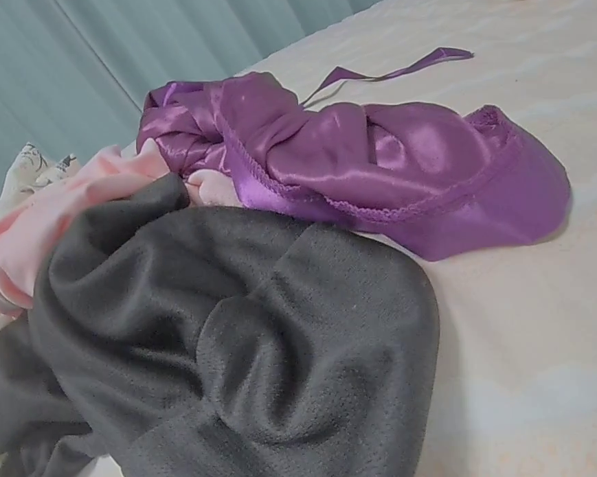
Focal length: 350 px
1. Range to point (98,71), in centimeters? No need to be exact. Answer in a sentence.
Looking through the camera, point (98,71) is about 148 centimeters away.
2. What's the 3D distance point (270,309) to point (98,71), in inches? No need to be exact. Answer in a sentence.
Taking depth into account, point (270,309) and point (98,71) are 71 inches apart.
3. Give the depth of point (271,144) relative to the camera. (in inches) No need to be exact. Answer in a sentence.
The distance from the camera to point (271,144) is 6 inches.
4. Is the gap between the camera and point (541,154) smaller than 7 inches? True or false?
true
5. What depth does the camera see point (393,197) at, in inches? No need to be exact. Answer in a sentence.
The depth of point (393,197) is 5 inches.
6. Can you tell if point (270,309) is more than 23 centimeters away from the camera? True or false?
false
